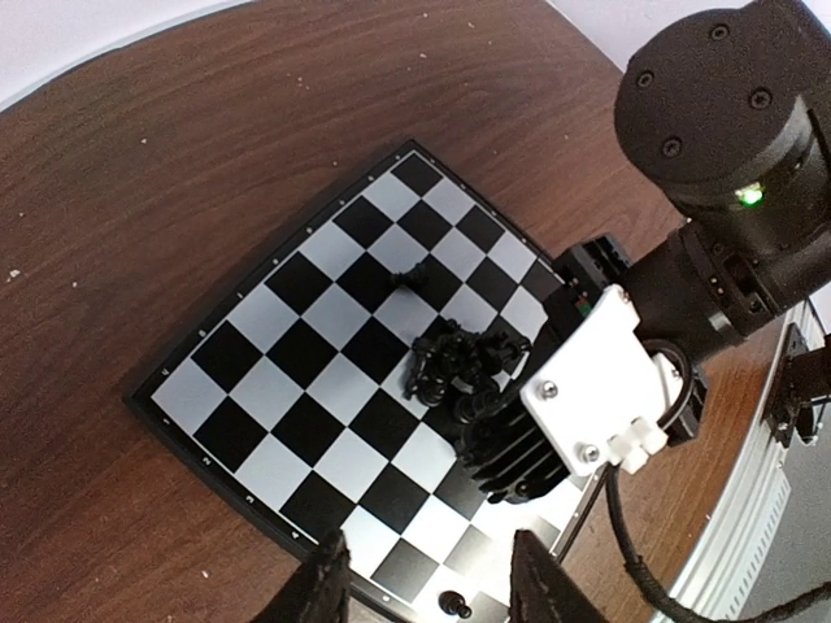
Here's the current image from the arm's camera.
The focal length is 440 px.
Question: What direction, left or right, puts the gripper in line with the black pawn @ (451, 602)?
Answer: For the black pawn @ (451, 602), it's right.

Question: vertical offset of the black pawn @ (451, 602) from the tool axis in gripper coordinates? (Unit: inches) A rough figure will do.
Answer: You'd move 6 inches down.

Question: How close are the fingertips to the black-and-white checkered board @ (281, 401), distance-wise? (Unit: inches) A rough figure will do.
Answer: 7 inches.

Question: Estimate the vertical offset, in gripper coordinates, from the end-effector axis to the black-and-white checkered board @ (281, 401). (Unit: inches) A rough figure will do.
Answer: You'd move 2 inches down.

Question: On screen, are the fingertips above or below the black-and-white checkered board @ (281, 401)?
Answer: In the image, the fingertips are below the black-and-white checkered board @ (281, 401).

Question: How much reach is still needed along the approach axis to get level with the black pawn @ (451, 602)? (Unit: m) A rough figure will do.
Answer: The black pawn @ (451, 602) is 0.08 meters ahead.

